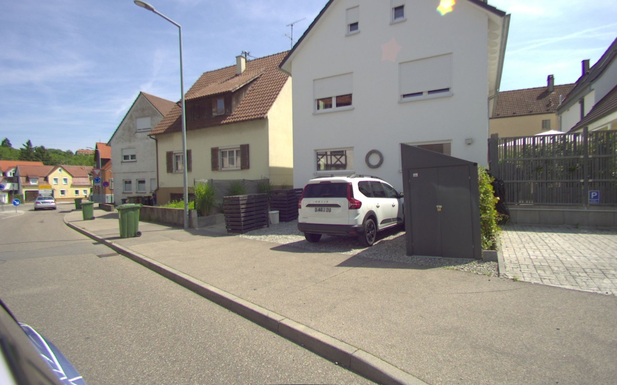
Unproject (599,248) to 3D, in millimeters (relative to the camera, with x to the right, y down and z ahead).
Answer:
(5126, 959, 5550)

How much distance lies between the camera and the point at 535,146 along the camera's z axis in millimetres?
8400

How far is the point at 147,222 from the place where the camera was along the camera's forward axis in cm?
1559

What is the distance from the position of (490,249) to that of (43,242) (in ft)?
42.2

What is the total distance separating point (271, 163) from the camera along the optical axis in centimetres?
1700

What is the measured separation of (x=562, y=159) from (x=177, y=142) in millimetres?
19169

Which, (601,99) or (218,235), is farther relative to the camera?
(601,99)

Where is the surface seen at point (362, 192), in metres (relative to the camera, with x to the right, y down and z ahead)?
(1.34, 0.02, 7.35)

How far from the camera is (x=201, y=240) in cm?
931

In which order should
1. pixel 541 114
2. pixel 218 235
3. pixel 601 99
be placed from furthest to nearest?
pixel 541 114 > pixel 601 99 > pixel 218 235

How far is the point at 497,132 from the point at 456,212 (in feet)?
15.1

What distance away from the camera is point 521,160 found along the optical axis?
28.0 ft

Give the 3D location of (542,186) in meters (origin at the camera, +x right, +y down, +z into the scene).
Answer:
(6.26, -0.13, 8.39)

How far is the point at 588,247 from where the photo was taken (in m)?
5.66

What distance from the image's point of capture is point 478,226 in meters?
5.43

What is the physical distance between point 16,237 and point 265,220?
381 inches

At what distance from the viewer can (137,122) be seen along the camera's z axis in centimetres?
3131

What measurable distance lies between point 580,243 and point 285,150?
1412 cm

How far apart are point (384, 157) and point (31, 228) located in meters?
17.3

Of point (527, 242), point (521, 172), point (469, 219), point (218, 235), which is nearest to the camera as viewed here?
point (469, 219)

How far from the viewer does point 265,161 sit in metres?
16.9

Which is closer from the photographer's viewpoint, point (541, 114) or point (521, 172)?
point (521, 172)

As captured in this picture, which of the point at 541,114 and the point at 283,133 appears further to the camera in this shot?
the point at 541,114
